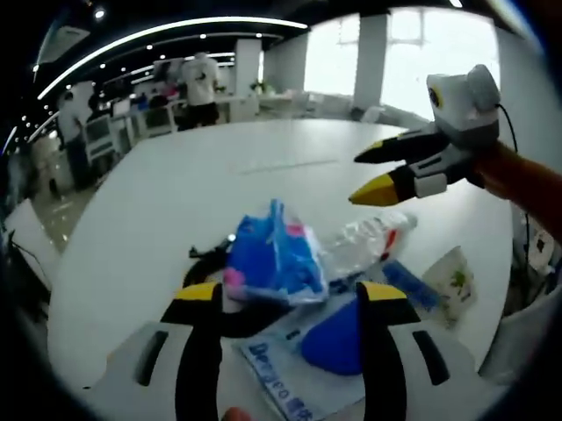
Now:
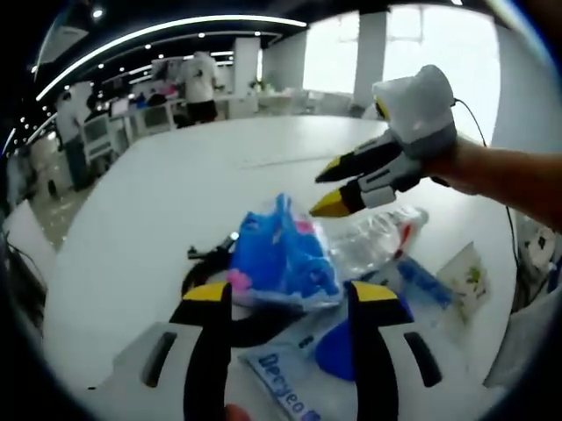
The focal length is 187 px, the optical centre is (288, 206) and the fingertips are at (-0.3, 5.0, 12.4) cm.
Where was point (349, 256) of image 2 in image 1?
[336, 258]
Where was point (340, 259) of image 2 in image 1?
[327, 260]
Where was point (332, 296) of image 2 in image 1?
[317, 293]
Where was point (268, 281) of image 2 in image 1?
[259, 278]
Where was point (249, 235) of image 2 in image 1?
[245, 237]
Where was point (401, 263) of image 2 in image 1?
[387, 265]
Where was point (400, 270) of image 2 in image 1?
[385, 272]
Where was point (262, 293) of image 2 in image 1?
[254, 289]
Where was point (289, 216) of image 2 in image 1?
[281, 220]
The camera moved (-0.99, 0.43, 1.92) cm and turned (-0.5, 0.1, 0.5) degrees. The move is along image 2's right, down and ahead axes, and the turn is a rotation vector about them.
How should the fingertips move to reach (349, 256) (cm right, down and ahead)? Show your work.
Match in image 1: (336, 258)
Lens distortion: too large to triangulate
Depth by eye ≈ 20.1 cm
Right of the camera ≈ 7.0 cm
Down from the camera ≈ 5.8 cm
Offset = (right, down, depth) − fingertips = (7.0, 5.8, 20.1) − (-0.3, 5.0, 12.4) = (7.3, 0.8, 7.7) cm
Between the fingers? no
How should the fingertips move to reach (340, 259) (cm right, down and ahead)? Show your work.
Match in image 1: (327, 260)
Lens distortion: too large to triangulate
Depth by eye ≈ 20.0 cm
Right of the camera ≈ 5.9 cm
Down from the camera ≈ 6.0 cm
Offset = (right, down, depth) − fingertips = (5.9, 6.0, 20.0) − (-0.3, 5.0, 12.4) = (6.2, 1.0, 7.6) cm
Between the fingers? no
